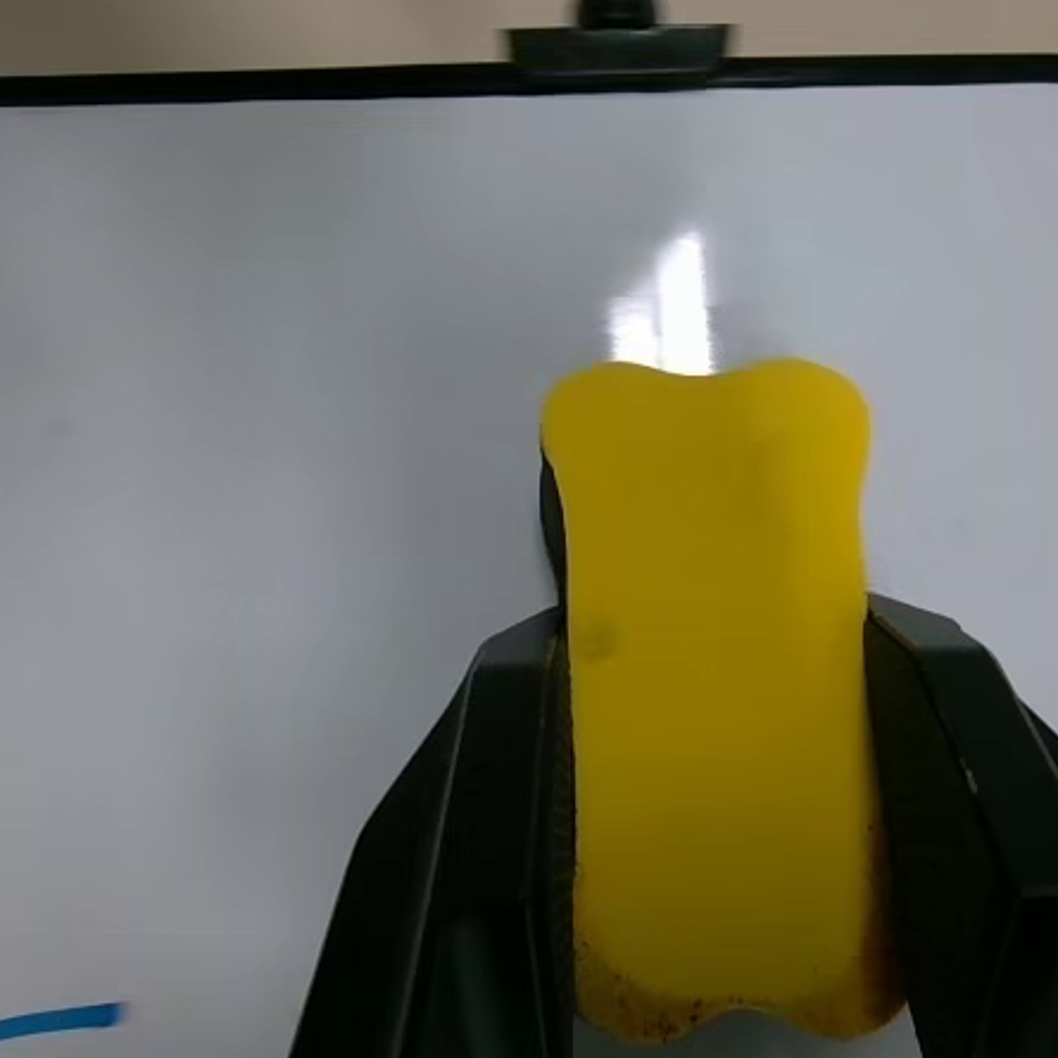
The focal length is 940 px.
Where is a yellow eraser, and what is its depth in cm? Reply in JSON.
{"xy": [709, 726], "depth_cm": 8.5}
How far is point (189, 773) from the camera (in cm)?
11.0
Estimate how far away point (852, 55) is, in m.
0.136
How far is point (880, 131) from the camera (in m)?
0.133
